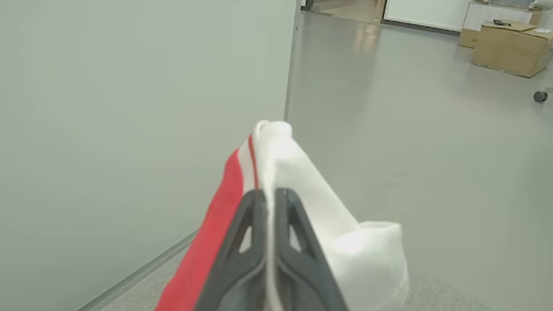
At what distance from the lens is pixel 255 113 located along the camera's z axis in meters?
0.95

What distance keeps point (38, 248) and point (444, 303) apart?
22.89 inches

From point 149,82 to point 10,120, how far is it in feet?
0.76

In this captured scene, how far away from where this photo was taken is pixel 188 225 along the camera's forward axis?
89.6 centimetres

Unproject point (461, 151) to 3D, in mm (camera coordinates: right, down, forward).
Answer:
(813, -15, 1788)

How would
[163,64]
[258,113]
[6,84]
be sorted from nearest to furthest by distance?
[6,84], [163,64], [258,113]

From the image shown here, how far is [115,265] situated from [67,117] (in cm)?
31.9

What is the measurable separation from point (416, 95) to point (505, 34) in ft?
3.87

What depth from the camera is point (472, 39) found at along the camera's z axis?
3.61 m

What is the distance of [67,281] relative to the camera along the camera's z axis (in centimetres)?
66.3

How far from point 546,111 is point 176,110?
2429 millimetres

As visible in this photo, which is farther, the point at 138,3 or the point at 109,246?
the point at 109,246

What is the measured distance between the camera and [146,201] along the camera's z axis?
763 mm

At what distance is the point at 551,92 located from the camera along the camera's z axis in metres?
2.70

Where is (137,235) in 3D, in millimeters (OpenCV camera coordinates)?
(-276, 161, 773)

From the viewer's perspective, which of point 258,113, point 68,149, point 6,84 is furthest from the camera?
point 258,113

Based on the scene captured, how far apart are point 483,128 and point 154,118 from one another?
73.47 inches

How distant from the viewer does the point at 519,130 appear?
2111 millimetres

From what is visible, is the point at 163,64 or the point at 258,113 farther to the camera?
the point at 258,113

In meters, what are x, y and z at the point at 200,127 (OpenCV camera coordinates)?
(-0.157, -0.056, 0.823)

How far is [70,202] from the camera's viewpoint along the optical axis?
0.62m

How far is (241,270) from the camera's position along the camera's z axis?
7.5cm
